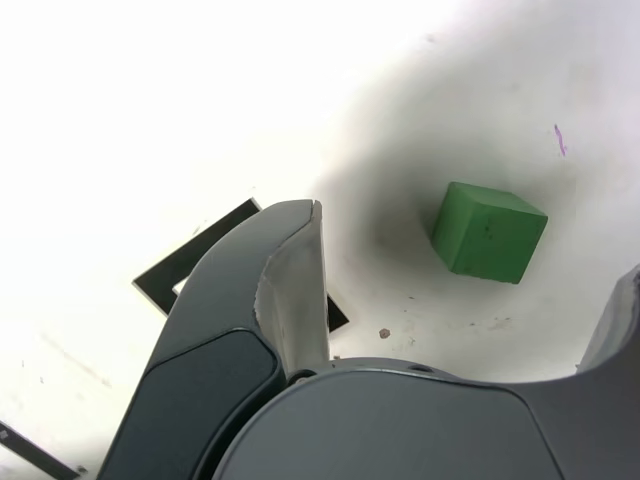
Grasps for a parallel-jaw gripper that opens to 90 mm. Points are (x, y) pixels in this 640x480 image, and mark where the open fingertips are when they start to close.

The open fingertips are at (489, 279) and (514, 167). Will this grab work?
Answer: Yes

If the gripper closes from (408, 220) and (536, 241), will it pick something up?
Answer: Yes

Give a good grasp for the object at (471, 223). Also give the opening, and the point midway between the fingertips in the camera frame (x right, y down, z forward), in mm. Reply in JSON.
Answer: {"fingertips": [[458, 280], [524, 166]], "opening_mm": 76, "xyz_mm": [101, -8, 227]}

